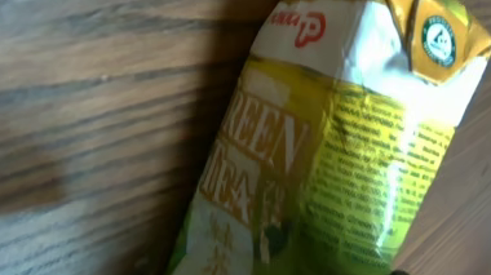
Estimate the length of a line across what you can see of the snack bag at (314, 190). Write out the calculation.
Real size ≈ 5.2 cm
Opposite edges: (214, 148), (407, 229)
Size in the image = √((407 − 214)² + (229 − 148)²) = 209 px
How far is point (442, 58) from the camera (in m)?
0.087
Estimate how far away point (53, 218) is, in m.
0.105
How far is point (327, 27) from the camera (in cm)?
9.2
